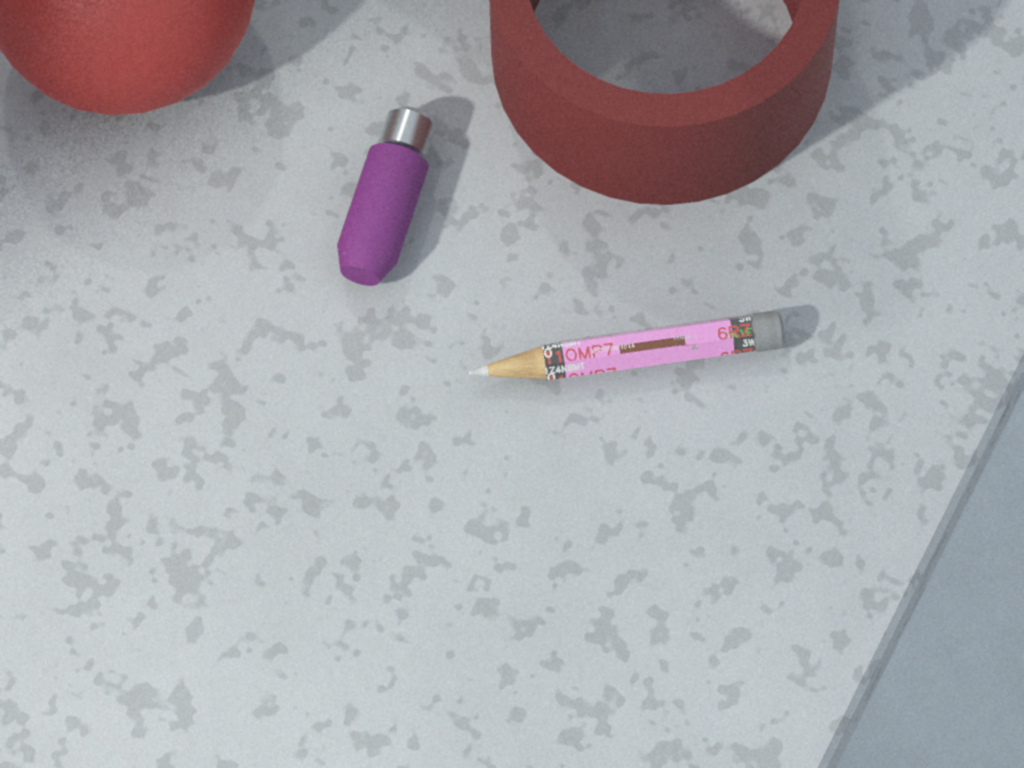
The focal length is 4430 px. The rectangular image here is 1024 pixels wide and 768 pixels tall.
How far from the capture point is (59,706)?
116.9 cm

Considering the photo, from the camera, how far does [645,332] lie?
3.933 ft

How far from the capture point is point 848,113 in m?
1.24

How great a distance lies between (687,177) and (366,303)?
0.09 meters

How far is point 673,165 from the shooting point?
1.20 m

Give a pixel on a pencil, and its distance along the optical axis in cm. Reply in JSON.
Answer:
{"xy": [643, 348], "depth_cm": 119.7}

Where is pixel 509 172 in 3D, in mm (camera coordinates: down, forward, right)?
(-59, 1230, -1)

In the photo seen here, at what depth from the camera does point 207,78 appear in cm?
121.0

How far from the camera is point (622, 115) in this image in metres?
1.18

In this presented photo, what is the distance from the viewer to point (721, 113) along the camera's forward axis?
118.2cm

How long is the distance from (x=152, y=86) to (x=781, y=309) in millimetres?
182

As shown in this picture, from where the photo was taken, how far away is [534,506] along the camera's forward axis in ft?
3.90

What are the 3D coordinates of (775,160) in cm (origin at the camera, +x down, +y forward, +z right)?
(-6.2, 122.5, 7.3)

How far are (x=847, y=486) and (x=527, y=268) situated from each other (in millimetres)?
108
